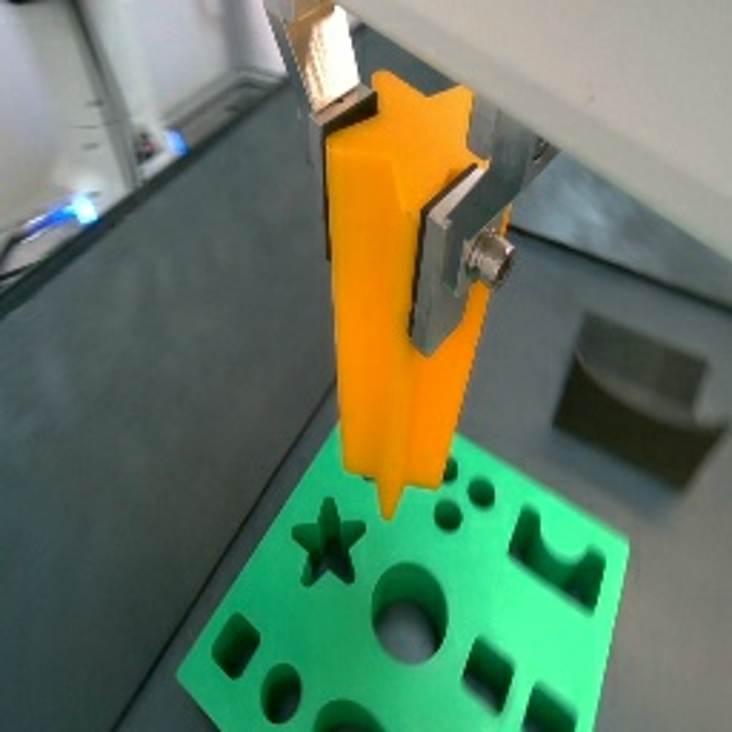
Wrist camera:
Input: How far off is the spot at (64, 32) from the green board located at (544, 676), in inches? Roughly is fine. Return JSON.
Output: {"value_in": 23}
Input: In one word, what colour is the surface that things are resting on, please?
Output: Grey
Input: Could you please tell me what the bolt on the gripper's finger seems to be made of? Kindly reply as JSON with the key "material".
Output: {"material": "metal"}
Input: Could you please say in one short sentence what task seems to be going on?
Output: The gripper seems to be inserting a star-shaped peg into a matching hole in a board.
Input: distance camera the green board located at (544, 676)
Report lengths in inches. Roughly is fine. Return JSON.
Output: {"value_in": 11}
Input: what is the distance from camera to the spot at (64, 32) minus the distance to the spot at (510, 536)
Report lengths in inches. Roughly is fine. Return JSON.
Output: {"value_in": 4}
